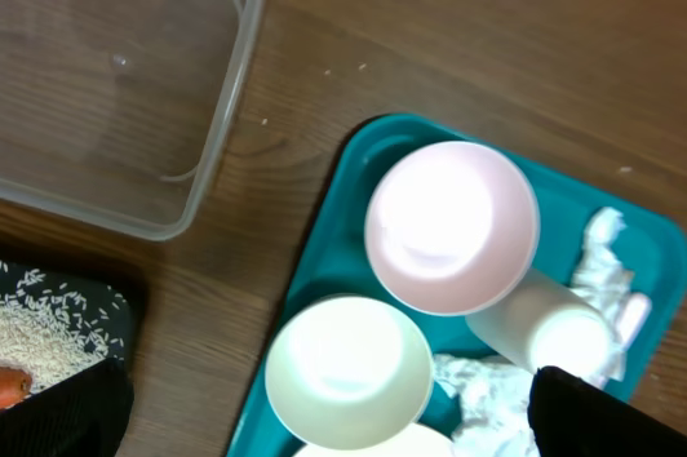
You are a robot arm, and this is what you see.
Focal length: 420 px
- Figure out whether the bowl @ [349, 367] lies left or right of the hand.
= right
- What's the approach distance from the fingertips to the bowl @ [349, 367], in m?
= 0.183
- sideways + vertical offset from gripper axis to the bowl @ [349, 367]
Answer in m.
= 0.014 right, then 0.171 down
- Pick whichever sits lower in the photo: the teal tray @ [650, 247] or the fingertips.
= the fingertips
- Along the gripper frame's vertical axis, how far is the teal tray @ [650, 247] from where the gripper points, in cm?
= 8.9 down
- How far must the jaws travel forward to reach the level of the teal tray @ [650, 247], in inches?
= 9.2
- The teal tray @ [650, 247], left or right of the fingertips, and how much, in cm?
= 26.3 right
